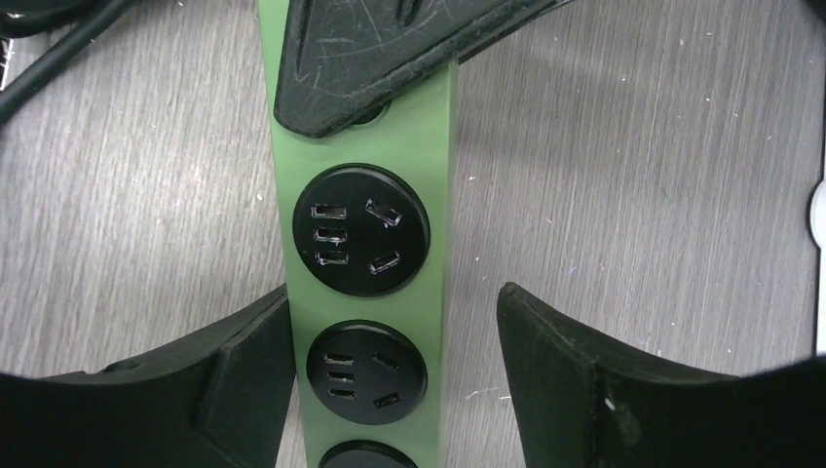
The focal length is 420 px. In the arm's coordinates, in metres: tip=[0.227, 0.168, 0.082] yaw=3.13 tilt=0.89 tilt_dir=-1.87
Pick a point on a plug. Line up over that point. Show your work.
Plug: pixel (365, 363)
Going straight down, the gripper lands at: (399, 290)
Gap right in the image ~ -0.019 m
Gap up in the image ~ -0.016 m
Image right, in the arm's axes = (cos(yaw), sin(yaw)) = (cos(3.13), sin(3.13)) = (-1.000, 0.012)
Image up, in the arm's axes = (-sin(yaw), cos(yaw)) = (-0.012, -1.000)
Move = gap right * image right + gap up * image up = -0.019 * (-1.000, 0.012) + (-0.016) * (-0.012, -1.000) = (0.019, 0.016) m
Goal = tip + move = (0.227, 0.168) + (0.019, 0.016) = (0.246, 0.184) m
Length of the move = sqrt(0.019**2 + 0.016**2) = 0.025 m
Lined up already (within 0.02 m)? 0.025 >= 0.02, so no
